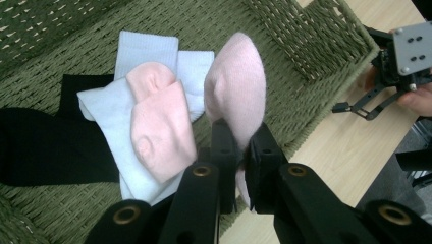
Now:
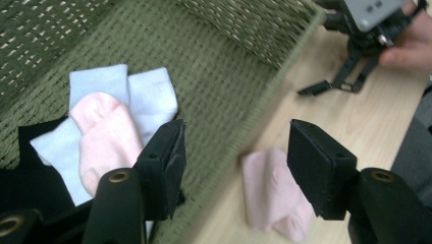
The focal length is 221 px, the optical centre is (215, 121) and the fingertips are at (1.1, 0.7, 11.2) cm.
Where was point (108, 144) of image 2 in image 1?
[162, 116]
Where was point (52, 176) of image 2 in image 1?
[94, 132]
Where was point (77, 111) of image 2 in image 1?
[134, 76]
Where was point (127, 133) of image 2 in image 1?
[180, 110]
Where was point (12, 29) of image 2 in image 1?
out of view
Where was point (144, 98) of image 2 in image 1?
[188, 75]
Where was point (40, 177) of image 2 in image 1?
[82, 131]
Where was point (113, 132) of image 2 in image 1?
[167, 106]
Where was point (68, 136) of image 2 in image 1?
[117, 98]
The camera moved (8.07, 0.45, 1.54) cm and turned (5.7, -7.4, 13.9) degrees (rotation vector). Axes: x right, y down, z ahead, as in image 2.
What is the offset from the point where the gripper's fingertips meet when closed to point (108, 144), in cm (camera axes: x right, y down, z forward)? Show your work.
In image 1: (162, 116)
Lens distortion: small
Corrected for the turn = (162, 116) rotated by (-5.7, 7.4, -13.9) degrees = (194, 147)
Disparity in x = 194 - 108 = 86 px
Pixels from centre = 194 - 215 = -21 px
Depth = (focal length * move right - pixels from centre * move ahead) / disparity = (221 * 8.07 - (-21) * 1.54) / 86 = (1783.47 - (-32.34)) / 86 = 1815.81 / 86 = 21.1 cm
Right of the camera = (x - centre x) * depth / focal length = (108 - 215) * 21.1 / 221 = -10.2 cm
Down from the camera = (y - centre y) * depth / focal length = (144 - 121) * 21.1 / 221 = 2.2 cm
From the fingertips = (right, down, depth) - fingertips = (-10.2, 2.2, 21.1) - (1.1, 0.7, 11.2) = (-11.3, 1.5, 9.9) cm
Between the fingers? no
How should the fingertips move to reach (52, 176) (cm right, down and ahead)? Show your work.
In image 1: (94, 132)
Lens distortion: small
Corrected for the turn = (94, 132) rotated by (-5.7, 7.4, -13.9) degrees = (135, 177)
Disparity in x = 135 - 52 = 83 px
Pixels from centre = 135 - 215 = -80 px
Depth = (focal length * move right - pixels from centre * move ahead) / disparity = (221 * 8.07 - (-80) * 1.54) / 83 = (1783.47 - (-123.2)) / 83 = 1906.67 / 83 = 23.0 cm
Right of the camera = (x - centre x) * depth / focal length = (52 - 215) * 23.0 / 221 = -17.0 cm
Down from the camera = (y - centre y) * depth / focal length = (176 - 121) * 23.0 / 221 = 5.7 cm
From the fingertips = (right, down, depth) - fingertips = (-17.0, 5.7, 23.0) - (1.1, 0.7, 11.2) = (-18.1, 5.0, 11.8) cm
Between the fingers? no
